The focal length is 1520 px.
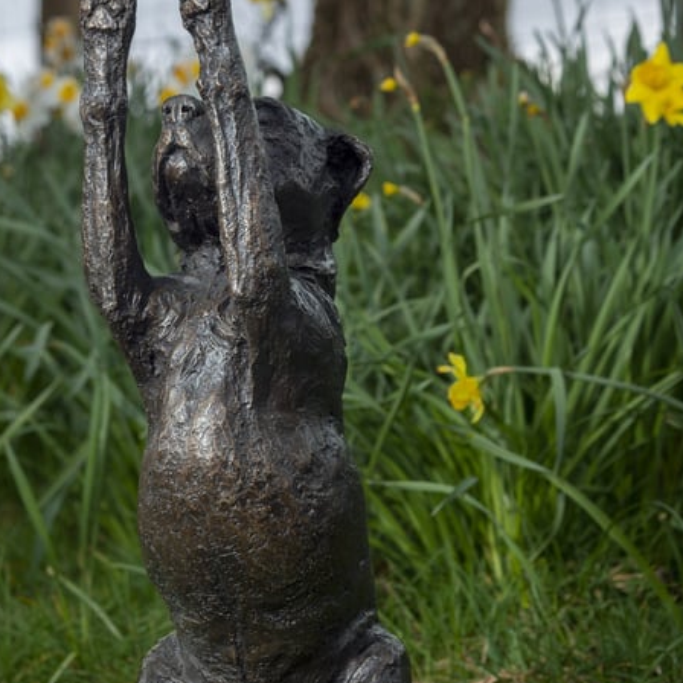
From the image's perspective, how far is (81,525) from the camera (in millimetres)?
4022

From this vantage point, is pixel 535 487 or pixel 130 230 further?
pixel 535 487

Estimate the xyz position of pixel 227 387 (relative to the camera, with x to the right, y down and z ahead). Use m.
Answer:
(-0.18, 0.07, 2.39)

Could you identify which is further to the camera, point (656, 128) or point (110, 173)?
point (656, 128)

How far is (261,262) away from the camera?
230cm

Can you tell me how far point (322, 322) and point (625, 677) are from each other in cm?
134

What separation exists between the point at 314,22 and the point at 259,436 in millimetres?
4045

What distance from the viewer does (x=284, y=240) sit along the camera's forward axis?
8.21ft

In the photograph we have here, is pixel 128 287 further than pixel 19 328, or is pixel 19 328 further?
pixel 19 328

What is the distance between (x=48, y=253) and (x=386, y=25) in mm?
1694

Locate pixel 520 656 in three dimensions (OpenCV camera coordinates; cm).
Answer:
(40, 71, 341)

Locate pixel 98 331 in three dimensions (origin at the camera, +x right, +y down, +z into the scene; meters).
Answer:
(-0.69, -0.03, 4.31)

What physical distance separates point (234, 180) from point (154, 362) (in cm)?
37

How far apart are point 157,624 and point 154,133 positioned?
84.6 inches

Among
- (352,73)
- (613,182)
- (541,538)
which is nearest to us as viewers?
(541,538)

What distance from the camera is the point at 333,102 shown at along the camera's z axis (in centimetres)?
597

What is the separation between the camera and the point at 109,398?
3940 millimetres

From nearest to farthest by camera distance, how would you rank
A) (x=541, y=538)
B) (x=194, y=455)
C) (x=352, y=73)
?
(x=194, y=455), (x=541, y=538), (x=352, y=73)

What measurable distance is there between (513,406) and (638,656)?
69 centimetres

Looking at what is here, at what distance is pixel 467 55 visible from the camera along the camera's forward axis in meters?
6.02

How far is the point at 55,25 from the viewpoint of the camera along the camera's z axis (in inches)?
250

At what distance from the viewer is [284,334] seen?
2373 millimetres

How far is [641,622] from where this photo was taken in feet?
11.5
